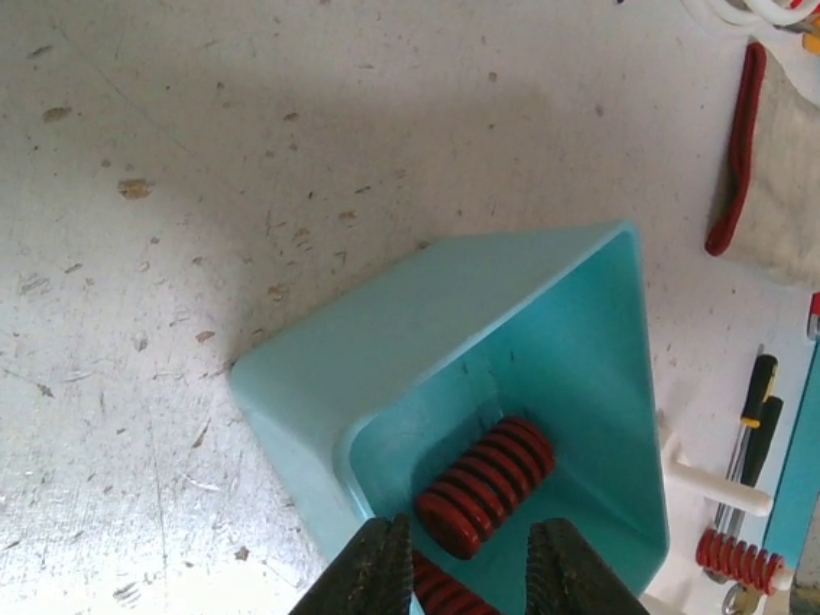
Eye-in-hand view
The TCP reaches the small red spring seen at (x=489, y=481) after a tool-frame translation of 0.2 inches right, 2.4 inches down and 3.7 inches forward.
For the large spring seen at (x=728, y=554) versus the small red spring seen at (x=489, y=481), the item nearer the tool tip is the small red spring.
